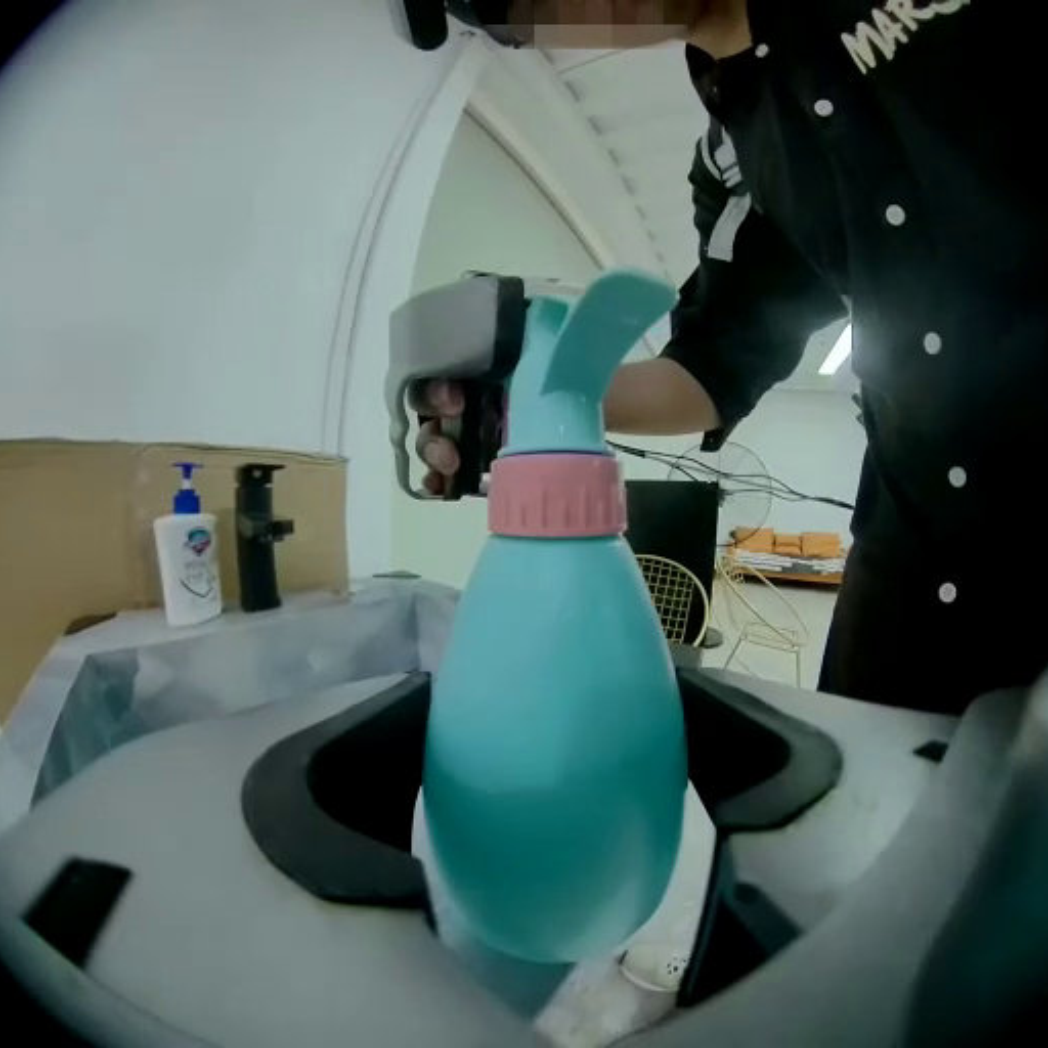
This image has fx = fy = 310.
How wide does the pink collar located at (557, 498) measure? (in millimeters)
22 mm

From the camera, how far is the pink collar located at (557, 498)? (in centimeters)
7.8 cm or so.

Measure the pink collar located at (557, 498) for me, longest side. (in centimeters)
Around 3.7 cm long.

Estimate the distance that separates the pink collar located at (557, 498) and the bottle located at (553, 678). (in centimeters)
Approximately 4.4 cm.

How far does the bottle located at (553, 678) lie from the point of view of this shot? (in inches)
It's 2.7 in away.

